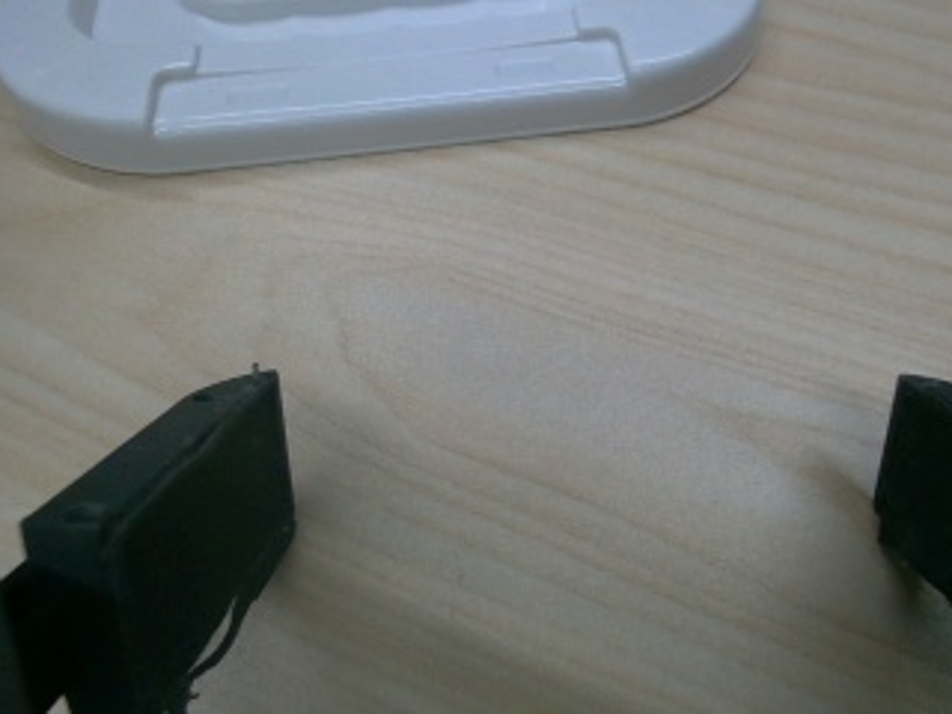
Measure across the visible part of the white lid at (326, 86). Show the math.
Actual size ≈ 14.4 cm
Opposite edges: (7, 86), (727, 86)
Size in the image = 727 − 7 = 720 px
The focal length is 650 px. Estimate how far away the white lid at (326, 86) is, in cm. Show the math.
Depth = focal length × actual size / size in the image = 650 × 14.4 / 720 = 13.0 cm
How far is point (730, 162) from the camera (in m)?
0.131
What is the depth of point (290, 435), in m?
0.104
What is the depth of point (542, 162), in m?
0.131
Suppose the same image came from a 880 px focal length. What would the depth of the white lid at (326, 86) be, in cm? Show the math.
Depth = focal length × actual size / size in the image = 880 × 14.4 / 720 = 17.6 cm
